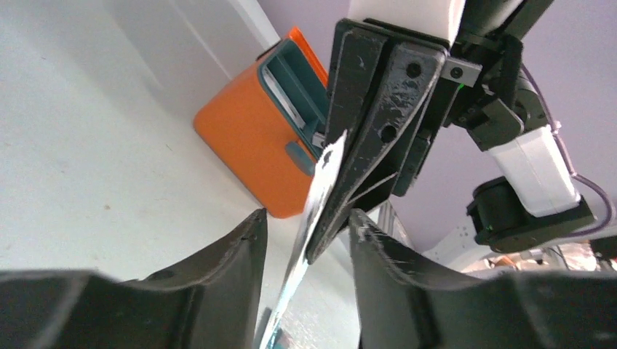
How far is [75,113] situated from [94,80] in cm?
4.9

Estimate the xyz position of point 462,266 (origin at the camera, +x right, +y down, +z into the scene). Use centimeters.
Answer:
(25.0, 15.1, 51.3)

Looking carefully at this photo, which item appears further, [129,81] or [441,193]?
[441,193]

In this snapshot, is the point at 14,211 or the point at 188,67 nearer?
the point at 14,211

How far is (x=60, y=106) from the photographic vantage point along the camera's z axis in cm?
28.8

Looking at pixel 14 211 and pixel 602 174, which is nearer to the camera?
pixel 14 211

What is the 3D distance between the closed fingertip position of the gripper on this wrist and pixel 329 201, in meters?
0.02

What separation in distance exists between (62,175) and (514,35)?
14.74 inches

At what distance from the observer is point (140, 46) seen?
0.39m

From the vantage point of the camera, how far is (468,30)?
0.656 feet

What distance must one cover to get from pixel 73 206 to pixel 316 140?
0.25 m

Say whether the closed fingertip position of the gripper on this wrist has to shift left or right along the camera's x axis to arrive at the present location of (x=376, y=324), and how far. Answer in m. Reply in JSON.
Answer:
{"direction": "right", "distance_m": 0.023}

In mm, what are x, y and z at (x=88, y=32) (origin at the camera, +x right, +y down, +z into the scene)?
(-242, -156, 338)

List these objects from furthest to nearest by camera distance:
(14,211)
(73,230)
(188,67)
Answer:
(188,67)
(73,230)
(14,211)

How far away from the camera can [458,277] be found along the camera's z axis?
6.9cm

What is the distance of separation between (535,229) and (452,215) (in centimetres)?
58.1

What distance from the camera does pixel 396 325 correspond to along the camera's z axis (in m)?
0.08

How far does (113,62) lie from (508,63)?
0.39 m

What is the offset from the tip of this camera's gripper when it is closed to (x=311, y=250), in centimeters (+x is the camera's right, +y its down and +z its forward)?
(0.2, 2.1, 1.8)

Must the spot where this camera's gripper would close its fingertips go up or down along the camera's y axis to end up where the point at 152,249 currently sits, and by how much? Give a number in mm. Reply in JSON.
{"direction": "down", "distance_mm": 56}

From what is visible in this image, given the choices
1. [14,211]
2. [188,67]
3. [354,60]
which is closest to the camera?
[354,60]

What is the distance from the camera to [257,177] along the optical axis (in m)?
0.44

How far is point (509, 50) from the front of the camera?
0.21 meters

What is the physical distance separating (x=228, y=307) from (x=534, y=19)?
0.25 meters

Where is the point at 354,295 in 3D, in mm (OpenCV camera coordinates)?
(86, 237, 614)

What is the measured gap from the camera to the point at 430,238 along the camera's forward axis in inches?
39.75

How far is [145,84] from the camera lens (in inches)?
14.78
